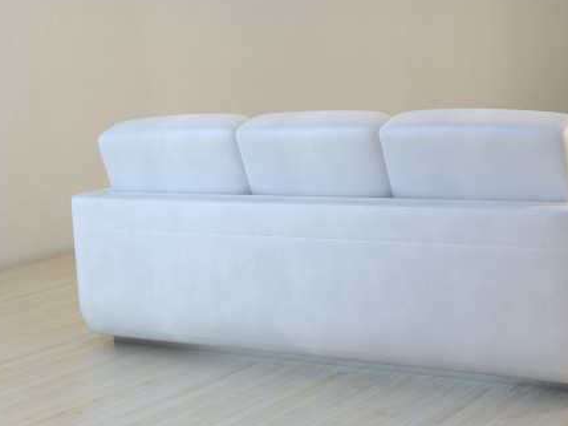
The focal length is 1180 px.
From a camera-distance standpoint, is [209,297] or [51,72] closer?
[209,297]

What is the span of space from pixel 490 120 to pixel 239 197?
39.9 inches

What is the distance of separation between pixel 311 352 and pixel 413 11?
648 cm

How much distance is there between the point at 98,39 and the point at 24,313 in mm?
2277

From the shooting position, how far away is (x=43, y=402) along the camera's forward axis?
3847 mm

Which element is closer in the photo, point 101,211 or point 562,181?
point 562,181

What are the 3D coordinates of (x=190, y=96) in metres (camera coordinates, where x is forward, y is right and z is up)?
(7.67, -0.60, 0.75)

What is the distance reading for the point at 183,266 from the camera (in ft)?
13.7

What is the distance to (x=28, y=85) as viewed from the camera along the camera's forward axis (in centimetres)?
659

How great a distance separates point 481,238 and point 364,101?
5.96 m

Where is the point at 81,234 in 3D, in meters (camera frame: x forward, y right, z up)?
(4.47, -0.74, -0.08)

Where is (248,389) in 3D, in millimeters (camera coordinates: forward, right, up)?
(3809, -108, -562)

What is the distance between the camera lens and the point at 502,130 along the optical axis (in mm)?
3470

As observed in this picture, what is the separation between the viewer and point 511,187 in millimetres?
3532

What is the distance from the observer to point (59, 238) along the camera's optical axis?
22.3ft

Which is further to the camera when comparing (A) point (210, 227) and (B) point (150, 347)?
(B) point (150, 347)

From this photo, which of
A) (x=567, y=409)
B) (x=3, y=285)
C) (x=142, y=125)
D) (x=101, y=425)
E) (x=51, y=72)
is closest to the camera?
(x=567, y=409)

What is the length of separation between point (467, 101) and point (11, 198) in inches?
214

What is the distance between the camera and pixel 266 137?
3989mm

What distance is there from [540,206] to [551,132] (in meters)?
0.22

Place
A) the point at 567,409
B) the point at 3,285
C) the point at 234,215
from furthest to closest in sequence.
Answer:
the point at 3,285, the point at 234,215, the point at 567,409

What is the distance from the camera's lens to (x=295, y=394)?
12.2 feet

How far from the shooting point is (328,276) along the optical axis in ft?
12.6
